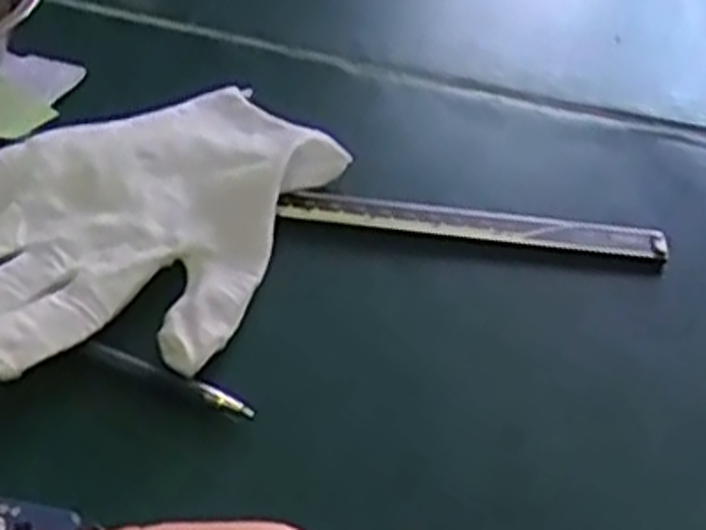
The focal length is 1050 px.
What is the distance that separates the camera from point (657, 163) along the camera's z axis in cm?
46.4

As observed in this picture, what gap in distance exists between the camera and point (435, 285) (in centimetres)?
39.7

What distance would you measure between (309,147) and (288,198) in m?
0.023

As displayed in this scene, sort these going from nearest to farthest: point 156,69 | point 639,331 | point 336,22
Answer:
point 639,331 < point 156,69 < point 336,22

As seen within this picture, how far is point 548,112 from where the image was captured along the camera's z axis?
0.484 meters

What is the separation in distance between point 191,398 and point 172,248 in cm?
6.0

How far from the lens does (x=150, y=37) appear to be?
50.5cm

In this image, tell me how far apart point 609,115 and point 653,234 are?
0.309 feet

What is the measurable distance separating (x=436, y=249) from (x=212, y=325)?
0.102 meters

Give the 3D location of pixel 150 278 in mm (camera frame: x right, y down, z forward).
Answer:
(-69, 5, 363)

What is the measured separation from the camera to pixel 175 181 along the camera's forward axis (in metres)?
0.395

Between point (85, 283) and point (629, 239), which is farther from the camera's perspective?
point (629, 239)

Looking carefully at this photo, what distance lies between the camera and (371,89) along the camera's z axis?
491 mm

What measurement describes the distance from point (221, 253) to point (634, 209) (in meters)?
0.180

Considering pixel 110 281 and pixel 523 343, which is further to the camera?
pixel 523 343

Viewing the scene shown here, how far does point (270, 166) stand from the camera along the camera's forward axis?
1.281 feet

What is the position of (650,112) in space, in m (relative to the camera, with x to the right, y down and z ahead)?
(0.138, -0.071, 0.489)

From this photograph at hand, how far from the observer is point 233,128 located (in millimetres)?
428

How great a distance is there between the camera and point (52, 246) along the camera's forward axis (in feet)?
1.193

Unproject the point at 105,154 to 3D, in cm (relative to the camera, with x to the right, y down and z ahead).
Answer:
(-9.3, -4.1, 39.6)

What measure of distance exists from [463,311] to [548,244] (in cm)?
4.5

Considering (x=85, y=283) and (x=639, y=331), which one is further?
(x=639, y=331)

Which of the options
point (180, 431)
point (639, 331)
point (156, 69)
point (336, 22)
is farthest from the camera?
point (336, 22)
